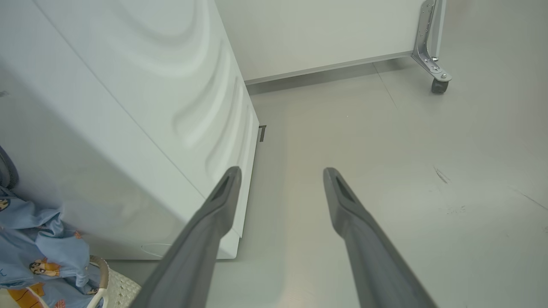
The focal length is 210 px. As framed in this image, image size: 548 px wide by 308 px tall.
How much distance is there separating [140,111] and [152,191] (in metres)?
0.091

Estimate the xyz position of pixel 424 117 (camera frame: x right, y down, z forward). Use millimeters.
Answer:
(436, -94, 590)

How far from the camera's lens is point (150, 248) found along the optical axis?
382mm

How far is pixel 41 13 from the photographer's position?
0.481ft

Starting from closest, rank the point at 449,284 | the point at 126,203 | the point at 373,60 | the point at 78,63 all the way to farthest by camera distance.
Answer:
the point at 78,63 → the point at 126,203 → the point at 449,284 → the point at 373,60

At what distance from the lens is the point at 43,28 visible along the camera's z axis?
14.7 centimetres

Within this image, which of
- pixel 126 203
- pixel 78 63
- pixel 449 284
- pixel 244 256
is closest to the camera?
pixel 78 63

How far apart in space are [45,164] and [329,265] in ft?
1.433

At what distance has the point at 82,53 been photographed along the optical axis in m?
0.176

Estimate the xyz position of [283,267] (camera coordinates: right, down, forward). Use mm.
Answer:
(22, 229, 411)

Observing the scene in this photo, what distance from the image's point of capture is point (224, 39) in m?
0.494

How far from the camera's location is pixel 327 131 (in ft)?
2.123

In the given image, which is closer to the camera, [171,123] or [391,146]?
[171,123]

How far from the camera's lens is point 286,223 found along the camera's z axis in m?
0.473

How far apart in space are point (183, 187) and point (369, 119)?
1.854 ft

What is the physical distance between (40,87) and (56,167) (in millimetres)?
99

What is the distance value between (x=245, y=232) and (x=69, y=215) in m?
0.311

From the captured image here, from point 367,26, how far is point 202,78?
0.580 m

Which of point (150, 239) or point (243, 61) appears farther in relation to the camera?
point (243, 61)

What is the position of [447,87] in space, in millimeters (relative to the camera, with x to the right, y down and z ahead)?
(561, -204, 655)

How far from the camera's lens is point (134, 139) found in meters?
0.221

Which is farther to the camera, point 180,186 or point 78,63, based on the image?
point 180,186

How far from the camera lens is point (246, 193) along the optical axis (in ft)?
1.708
